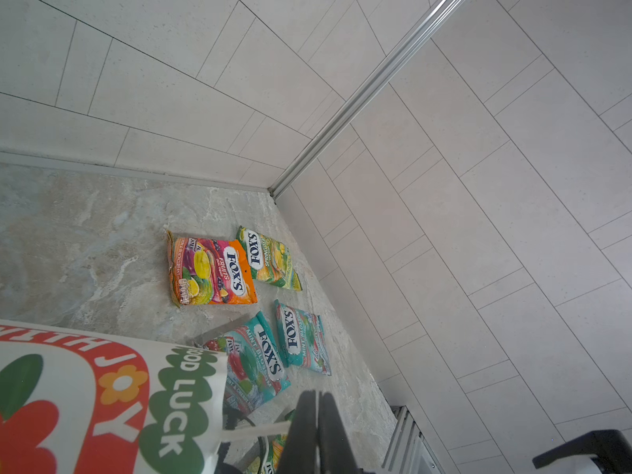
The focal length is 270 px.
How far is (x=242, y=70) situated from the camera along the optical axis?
0.504 meters

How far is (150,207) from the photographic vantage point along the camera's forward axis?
0.491 m

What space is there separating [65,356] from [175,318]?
11.32 inches

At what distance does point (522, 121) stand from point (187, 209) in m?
0.733

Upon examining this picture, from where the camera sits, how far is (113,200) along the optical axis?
44.4cm

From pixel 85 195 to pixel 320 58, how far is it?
0.502m

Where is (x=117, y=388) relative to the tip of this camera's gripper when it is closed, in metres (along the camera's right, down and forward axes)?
(-0.101, 0.018, 0.042)

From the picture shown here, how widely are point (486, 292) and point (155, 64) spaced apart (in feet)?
2.556

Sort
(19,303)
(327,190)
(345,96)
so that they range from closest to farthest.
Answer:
(19,303) → (345,96) → (327,190)

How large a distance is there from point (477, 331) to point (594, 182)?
36.9 cm

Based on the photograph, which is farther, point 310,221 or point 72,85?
point 310,221

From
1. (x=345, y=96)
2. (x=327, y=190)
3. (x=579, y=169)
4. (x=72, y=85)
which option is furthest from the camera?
(x=327, y=190)

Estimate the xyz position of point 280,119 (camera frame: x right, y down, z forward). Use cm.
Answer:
(-9.0, -27.0, 67.1)

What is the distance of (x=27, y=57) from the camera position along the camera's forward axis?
1.070 feet

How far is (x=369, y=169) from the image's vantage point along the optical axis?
0.759 metres

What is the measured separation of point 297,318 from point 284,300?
0.051 m

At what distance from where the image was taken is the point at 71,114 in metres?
0.399

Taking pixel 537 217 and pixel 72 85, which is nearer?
pixel 72 85

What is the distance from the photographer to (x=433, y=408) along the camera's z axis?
70.3 centimetres

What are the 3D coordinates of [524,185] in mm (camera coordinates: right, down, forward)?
(453, -102, 590)

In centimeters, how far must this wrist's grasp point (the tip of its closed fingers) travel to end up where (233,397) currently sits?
37.8

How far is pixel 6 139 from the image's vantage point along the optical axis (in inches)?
14.68

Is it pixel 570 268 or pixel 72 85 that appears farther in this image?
pixel 570 268

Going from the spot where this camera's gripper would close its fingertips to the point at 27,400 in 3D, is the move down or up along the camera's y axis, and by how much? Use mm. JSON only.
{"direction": "down", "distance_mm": 18}

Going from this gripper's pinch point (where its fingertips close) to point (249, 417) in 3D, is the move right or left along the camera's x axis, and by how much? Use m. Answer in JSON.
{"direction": "left", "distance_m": 0.104}

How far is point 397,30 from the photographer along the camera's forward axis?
2.103 ft

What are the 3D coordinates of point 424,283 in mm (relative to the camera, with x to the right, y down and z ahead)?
(287, 118, 700)
